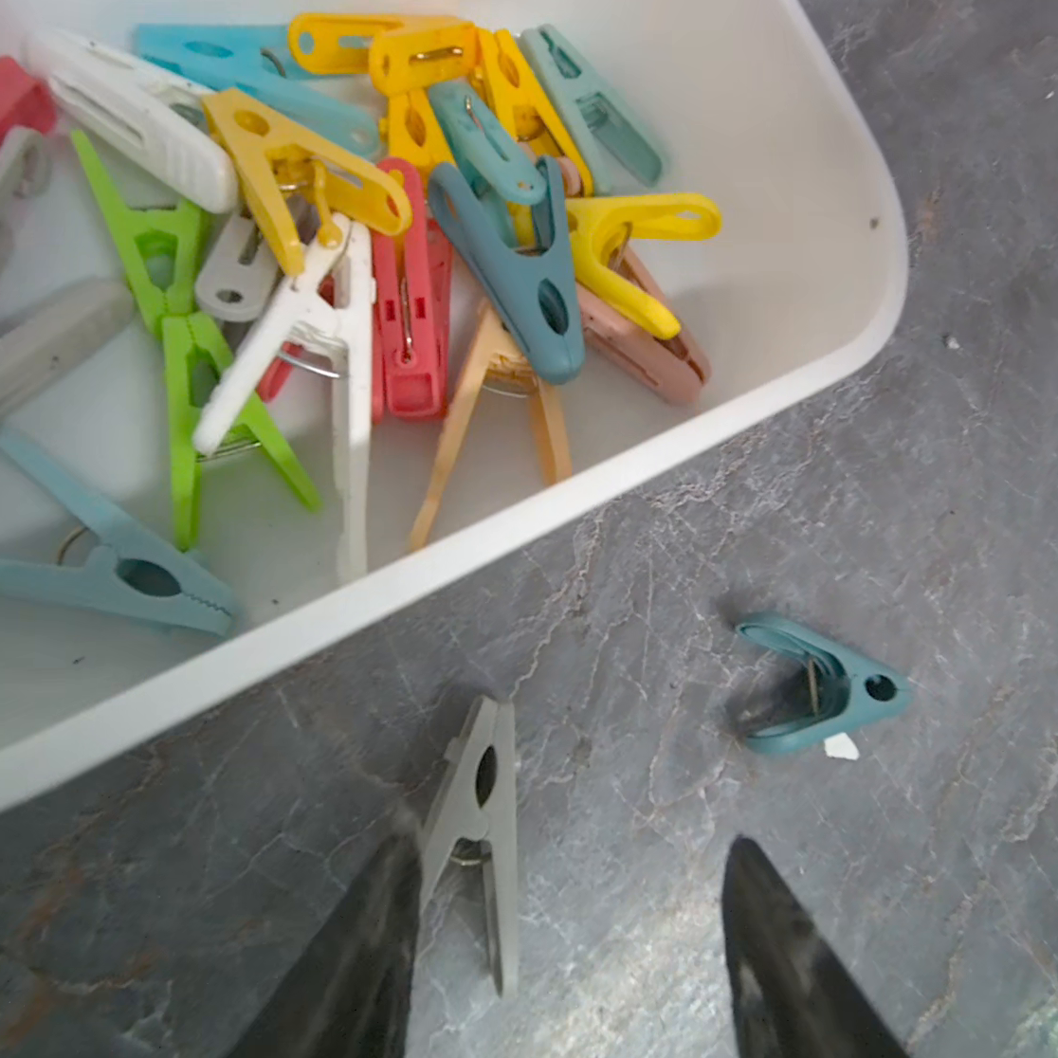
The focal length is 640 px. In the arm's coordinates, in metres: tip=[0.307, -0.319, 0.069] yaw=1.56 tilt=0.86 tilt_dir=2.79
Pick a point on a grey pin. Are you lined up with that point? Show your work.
Grey pin: pixel (480, 827)
Going straight down, the gripper lands at: (477, 818)
Offset right in the image ≈ 0.001 m
Offset up in the image ≈ -0.002 m
Image right, in the arm's axes = (cos(yaw), sin(yaw)) = (cos(1.56), sin(1.56)) = (0.011, 1.000)
Image up, in the arm's axes = (-sin(yaw), cos(yaw)) = (-1.000, 0.011)
Move = offset right · image right + offset up · image up = 0.001 · (0.011, 1.000) + (-0.002) · (-1.000, 0.011) = (0.002, 0.001) m
New position = tip + move = (0.307, -0.319) + (0.002, 0.001) = (0.309, -0.318) m
Length of the move = √(0.002² + 0.001²) = 0.002 m
Lined up (within 0.02 m)? 0.002 < 0.02, so yes
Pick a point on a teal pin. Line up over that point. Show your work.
Teal pin: pixel (814, 689)
Going straight down, the gripper lands at: (477, 818)
Offset right in the image ≈ 0.094 m
Offset up in the image ≈ 0.027 m
Image right, in the arm's axes = (cos(yaw), sin(yaw)) = (cos(1.56), sin(1.56)) = (0.011, 1.000)
Image up, in the arm's axes = (-sin(yaw), cos(yaw)) = (-1.000, 0.011)
Move = offset right · image right + offset up · image up = 0.094 · (0.011, 1.000) + 0.027 · (-1.000, 0.011) = (-0.026, 0.094) m
New position = tip + move = (0.307, -0.319) + (-0.026, 0.094) = (0.281, -0.225) m
Length of the move = √((-0.026)² + 0.094²) = 0.098 m
Lined up before the move (within 0.02 m)? 0.098 ≥ 0.02, so no
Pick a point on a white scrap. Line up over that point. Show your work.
White scrap: pixel (842, 749)
Going straight down, the gripper lands at: (477, 818)
Offset right in the image ≈ 0.109 m
Offset up in the image ≈ 0.012 m
Image right, in the arm's axes = (cos(yaw), sin(yaw)) = (cos(1.56), sin(1.56)) = (0.011, 1.000)
Image up, in the arm's axes = (-sin(yaw), cos(yaw)) = (-1.000, 0.011)
Move = offset right · image right + offset up · image up = 0.109 · (0.011, 1.000) + 0.012 · (-1.000, 0.011) = (-0.011, 0.109) m
New position = tip + move = (0.307, -0.319) + (-0.011, 0.109) = (0.296, -0.210) m
Length of the move = √((-0.011)² + 0.109²) = 0.110 m
Lined up before the move (within 0.02 m)? 0.110 ≥ 0.02, so no
